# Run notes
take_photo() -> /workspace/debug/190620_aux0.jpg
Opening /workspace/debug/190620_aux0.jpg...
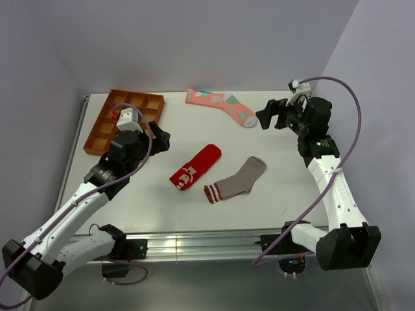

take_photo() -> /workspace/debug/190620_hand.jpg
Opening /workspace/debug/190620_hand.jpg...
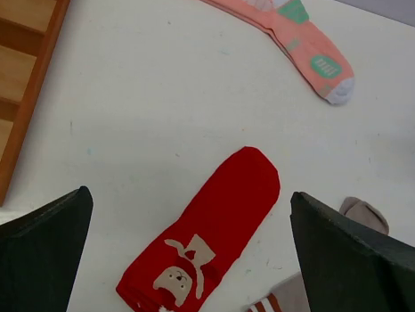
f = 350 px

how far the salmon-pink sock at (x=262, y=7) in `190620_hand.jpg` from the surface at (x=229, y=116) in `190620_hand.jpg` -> Approximately 206 millimeters.
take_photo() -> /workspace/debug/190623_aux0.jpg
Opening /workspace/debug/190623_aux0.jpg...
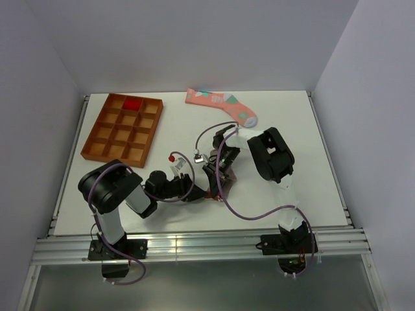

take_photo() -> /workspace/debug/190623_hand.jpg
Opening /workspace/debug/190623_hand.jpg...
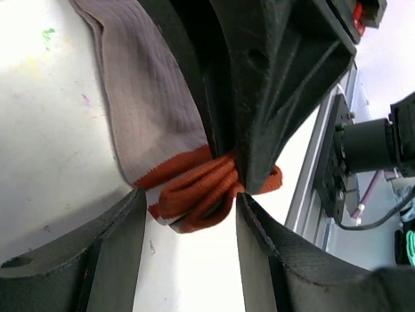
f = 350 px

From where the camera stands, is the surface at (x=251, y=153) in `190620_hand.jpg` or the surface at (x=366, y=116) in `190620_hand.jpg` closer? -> The surface at (x=251, y=153) in `190620_hand.jpg` is closer.
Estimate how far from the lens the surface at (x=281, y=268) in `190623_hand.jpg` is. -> The camera is 72 millimeters from the surface at (x=281, y=268) in `190623_hand.jpg`.
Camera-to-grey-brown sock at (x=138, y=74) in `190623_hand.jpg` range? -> The camera is 182 millimeters from the grey-brown sock at (x=138, y=74) in `190623_hand.jpg`.
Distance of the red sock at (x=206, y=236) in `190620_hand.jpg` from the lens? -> Depth: 403 millimeters.
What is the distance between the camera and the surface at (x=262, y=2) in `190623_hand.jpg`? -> Approximately 90 millimeters.
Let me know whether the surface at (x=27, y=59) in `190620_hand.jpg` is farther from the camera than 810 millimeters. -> no
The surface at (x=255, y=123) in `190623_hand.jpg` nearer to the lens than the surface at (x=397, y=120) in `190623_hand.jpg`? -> yes
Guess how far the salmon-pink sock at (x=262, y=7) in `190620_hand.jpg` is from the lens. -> 556 millimeters from the camera.
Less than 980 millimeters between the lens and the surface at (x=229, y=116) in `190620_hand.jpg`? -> yes
